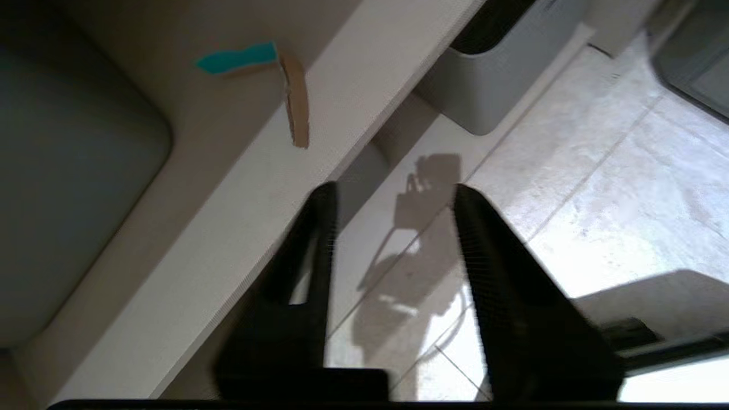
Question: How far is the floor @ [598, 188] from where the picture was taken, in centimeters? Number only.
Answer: 61.0

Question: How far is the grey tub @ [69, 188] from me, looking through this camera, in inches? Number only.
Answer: 9.5

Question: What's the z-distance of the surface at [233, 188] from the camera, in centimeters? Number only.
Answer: 28.0

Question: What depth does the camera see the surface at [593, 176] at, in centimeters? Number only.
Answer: 61.3

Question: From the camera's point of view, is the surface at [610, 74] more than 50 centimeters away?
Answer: yes

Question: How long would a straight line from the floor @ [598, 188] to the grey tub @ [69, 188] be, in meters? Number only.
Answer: 0.687

